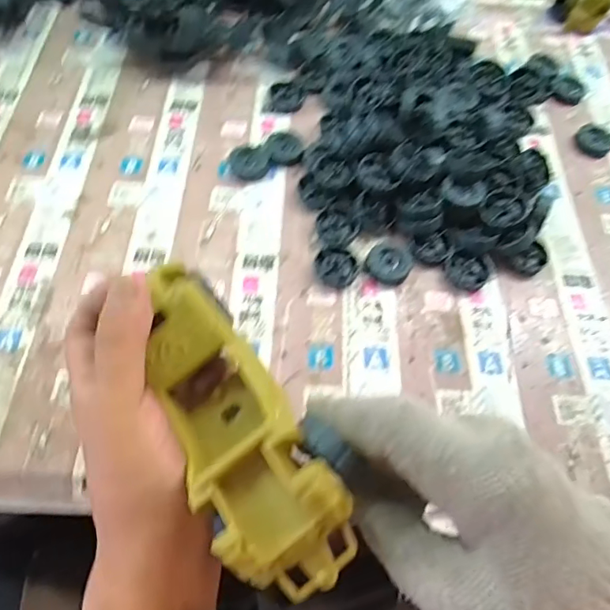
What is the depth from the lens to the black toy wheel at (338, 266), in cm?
42.2
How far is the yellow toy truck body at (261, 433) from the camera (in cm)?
23.4
